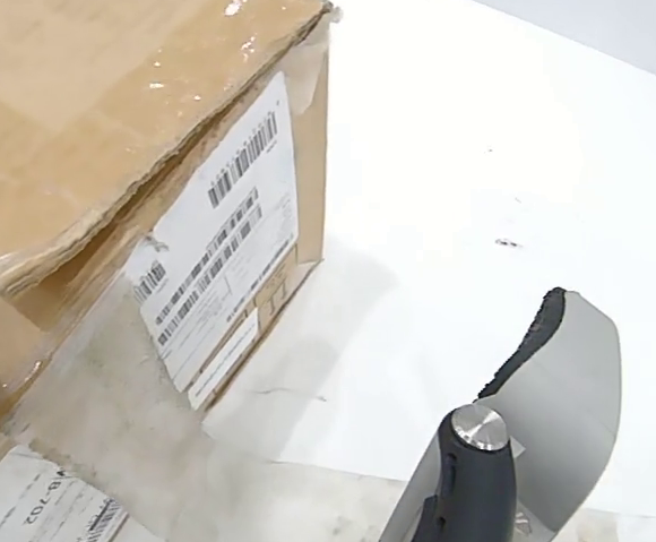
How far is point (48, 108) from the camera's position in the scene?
0.442 feet

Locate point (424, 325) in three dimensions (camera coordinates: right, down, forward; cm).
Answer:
(4.6, 2.7, 28.4)

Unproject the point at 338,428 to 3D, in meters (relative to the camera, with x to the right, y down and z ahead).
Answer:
(0.003, 0.075, 0.262)

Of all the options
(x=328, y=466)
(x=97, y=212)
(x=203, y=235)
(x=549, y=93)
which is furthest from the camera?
(x=549, y=93)

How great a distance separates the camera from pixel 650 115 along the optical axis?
1.101 ft

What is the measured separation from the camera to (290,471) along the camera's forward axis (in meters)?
0.253

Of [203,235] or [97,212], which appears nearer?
[97,212]

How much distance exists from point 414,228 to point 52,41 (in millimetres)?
208

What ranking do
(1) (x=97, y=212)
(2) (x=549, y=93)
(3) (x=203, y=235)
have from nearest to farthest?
(1) (x=97, y=212), (3) (x=203, y=235), (2) (x=549, y=93)

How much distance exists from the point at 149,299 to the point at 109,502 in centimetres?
10.9

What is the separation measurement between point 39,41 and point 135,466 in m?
0.131

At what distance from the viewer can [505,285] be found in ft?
0.961

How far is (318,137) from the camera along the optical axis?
19.8 cm

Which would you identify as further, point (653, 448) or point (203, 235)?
point (653, 448)

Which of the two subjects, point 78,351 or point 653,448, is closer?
point 78,351

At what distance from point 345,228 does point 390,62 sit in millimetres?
125

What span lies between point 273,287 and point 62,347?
13.3 centimetres

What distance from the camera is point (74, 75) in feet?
0.461

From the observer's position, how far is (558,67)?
1.154ft

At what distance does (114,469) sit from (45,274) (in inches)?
2.58

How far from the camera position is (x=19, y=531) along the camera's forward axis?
14.9 cm

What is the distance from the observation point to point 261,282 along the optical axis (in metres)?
0.227

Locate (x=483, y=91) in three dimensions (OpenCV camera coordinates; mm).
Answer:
(92, -110, 345)
